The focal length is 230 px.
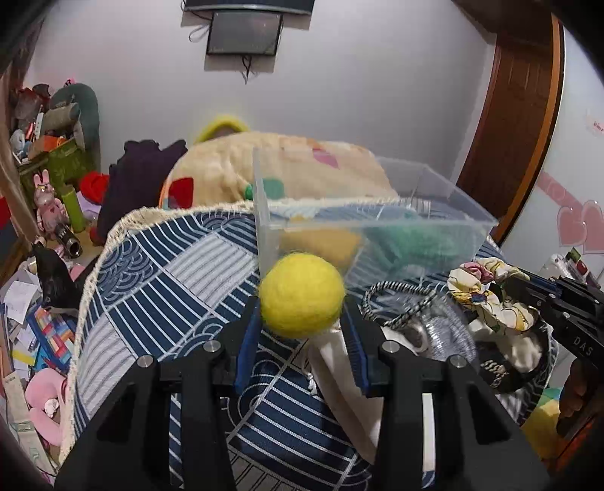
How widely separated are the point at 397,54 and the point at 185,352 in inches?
73.62

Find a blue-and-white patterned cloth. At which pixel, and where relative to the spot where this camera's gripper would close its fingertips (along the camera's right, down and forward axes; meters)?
[159, 272], offset (-0.138, -0.007, 0.062)

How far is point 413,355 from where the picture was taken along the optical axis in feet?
0.229

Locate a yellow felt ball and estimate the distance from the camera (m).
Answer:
(302, 295), 0.106 m

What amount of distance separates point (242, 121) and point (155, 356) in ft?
4.734

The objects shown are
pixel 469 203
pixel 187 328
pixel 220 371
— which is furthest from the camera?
pixel 469 203

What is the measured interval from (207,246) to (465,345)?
24.8 cm

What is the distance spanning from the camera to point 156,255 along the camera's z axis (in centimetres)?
20.8

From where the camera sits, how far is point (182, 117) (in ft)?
3.707

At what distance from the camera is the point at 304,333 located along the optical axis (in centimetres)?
10.8

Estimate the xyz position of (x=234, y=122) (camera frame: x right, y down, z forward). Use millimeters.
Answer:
(-414, -740, 1239)

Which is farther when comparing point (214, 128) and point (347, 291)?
point (214, 128)

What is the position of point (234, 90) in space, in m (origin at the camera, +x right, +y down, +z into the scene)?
(-0.406, -0.916, 1.118)

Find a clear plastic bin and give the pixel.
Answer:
(434,223)

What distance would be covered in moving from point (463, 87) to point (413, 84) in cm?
63.3

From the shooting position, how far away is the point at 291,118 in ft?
4.382

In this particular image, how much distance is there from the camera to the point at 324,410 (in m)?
0.122

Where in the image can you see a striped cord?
[400,302]

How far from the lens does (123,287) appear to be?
0.553 ft

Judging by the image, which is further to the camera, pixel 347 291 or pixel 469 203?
pixel 469 203

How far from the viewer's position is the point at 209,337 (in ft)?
0.495
